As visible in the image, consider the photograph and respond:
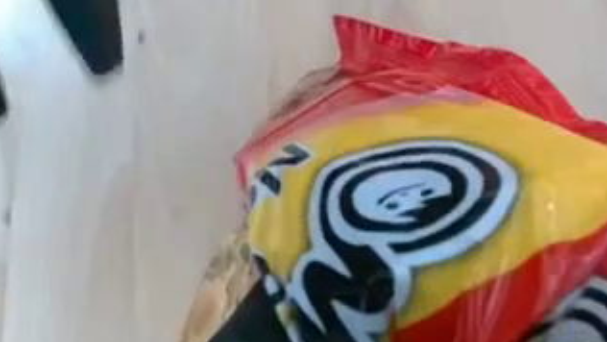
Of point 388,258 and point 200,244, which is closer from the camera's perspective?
point 388,258

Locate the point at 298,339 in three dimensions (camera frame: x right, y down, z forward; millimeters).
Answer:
(-1, 19, 69)

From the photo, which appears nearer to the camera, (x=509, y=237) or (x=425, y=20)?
(x=509, y=237)

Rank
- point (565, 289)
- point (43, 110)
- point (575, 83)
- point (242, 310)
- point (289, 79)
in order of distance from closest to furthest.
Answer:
point (565, 289), point (242, 310), point (575, 83), point (289, 79), point (43, 110)

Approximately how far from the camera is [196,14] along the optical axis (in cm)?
20.8

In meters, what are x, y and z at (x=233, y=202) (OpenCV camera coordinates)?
(-0.020, 0.009, 0.179)

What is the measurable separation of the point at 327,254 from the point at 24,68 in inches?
7.75

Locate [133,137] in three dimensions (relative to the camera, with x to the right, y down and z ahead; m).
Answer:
(-0.055, -0.011, 0.198)

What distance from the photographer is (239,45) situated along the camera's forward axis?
0.198 meters

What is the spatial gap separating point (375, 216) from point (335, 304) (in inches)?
0.42

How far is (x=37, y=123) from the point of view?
212 millimetres

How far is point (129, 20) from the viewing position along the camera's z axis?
0.216 m

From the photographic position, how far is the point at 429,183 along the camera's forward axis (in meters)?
0.068

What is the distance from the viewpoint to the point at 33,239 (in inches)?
7.70

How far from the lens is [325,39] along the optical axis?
0.621 feet

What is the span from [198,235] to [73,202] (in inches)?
1.87

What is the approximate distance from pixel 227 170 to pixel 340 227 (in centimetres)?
12.0

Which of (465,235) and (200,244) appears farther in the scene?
(200,244)

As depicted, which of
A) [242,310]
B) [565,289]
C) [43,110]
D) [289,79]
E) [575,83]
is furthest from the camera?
[43,110]

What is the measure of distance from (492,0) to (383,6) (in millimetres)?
31

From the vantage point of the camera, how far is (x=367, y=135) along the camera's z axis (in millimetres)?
78

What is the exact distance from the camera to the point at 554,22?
0.558ft

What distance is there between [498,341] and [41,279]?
16.6 centimetres
